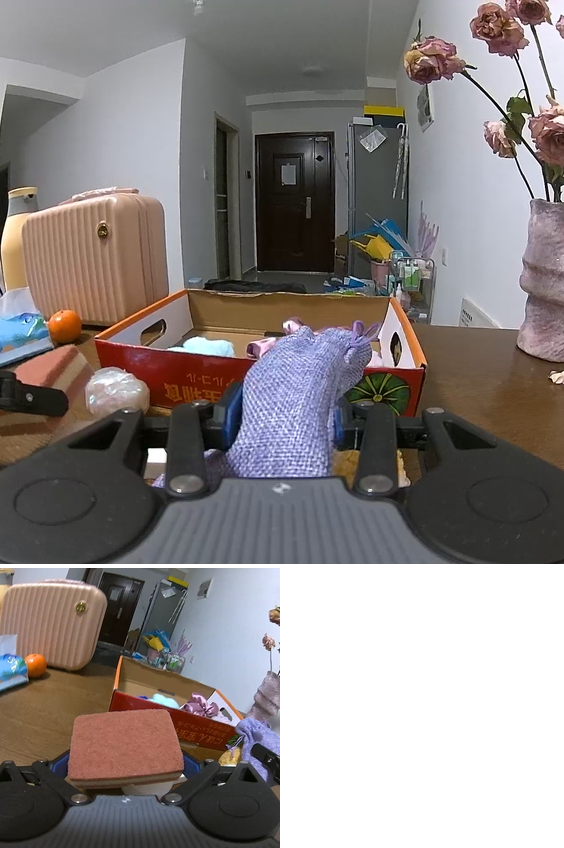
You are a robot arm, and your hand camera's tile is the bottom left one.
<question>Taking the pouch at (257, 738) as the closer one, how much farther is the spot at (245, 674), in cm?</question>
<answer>By about 73.5 cm.</answer>
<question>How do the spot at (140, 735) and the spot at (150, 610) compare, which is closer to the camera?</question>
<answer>The spot at (140, 735) is closest.</answer>
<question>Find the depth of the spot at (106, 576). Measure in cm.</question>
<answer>I'd say 331.8 cm.</answer>
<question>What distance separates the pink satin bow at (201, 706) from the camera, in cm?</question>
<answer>I'd estimate 36.1 cm.</answer>
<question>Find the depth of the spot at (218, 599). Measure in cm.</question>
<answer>About 132.5 cm.</answer>
